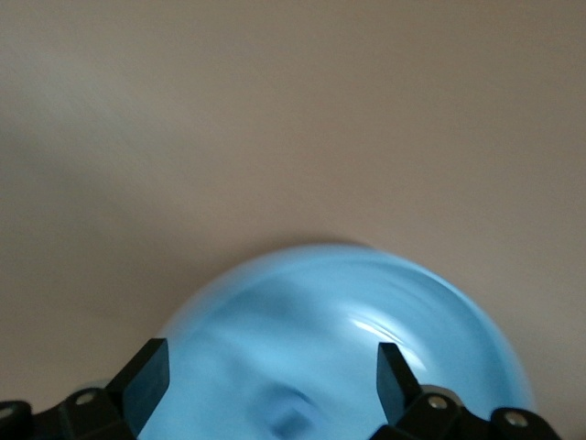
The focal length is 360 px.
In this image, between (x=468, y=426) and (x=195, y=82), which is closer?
(x=468, y=426)

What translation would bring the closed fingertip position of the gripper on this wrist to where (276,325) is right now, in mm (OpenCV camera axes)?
(0, -8, 25)

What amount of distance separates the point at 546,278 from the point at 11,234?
300 mm

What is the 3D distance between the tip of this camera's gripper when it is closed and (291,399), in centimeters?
4.1

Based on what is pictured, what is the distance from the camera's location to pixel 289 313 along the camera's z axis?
18.9cm

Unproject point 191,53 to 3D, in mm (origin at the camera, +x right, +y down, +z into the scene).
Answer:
(-56, -92, 191)

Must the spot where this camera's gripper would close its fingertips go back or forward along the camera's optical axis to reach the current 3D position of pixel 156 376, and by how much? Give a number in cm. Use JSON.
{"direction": "back", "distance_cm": 2.7}

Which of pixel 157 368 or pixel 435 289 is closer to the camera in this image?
pixel 157 368

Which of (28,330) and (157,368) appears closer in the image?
(157,368)

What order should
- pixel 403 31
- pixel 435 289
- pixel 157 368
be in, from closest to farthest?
pixel 157 368 < pixel 435 289 < pixel 403 31

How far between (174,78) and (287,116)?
6.4 centimetres

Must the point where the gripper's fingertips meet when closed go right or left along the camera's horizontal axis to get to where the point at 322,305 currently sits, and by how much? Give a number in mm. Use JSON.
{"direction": "right", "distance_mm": 25}

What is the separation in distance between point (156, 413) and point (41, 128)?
0.158 metres

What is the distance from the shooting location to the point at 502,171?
0.682ft

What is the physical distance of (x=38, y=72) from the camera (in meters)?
0.184

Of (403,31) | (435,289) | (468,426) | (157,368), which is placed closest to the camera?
(468,426)

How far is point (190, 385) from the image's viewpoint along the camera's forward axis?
0.183 m

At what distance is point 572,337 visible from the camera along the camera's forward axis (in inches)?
8.35

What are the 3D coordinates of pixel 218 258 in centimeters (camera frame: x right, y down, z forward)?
(-4.2, 1.8, 19.2)

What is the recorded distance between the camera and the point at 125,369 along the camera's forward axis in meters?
0.122

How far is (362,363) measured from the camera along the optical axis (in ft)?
0.636

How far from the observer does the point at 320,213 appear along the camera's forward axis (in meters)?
0.197

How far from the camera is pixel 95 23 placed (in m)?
0.186

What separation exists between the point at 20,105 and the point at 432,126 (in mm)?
223

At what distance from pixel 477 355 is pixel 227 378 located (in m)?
0.133

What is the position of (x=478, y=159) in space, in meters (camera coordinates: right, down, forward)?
(0.107, -0.037, 0.206)

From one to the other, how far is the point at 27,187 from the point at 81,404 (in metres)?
0.134
